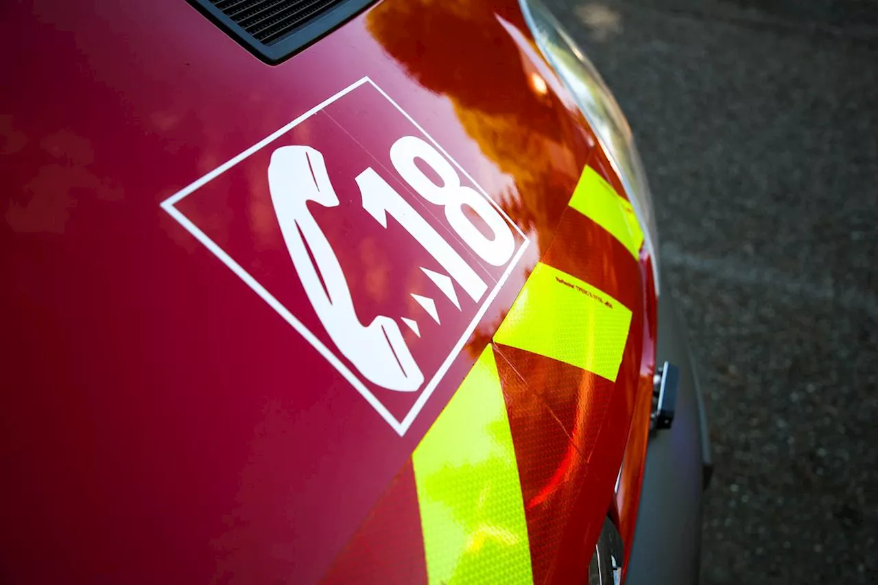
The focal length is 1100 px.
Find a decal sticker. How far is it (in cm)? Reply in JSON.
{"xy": [359, 243], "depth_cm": 102.8}
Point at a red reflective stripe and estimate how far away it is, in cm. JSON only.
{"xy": [595, 258], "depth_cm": 121.3}
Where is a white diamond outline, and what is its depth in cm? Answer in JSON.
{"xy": [301, 326], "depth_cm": 95.1}
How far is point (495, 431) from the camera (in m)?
1.01
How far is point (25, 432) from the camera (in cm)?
86.6
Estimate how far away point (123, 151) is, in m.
0.98
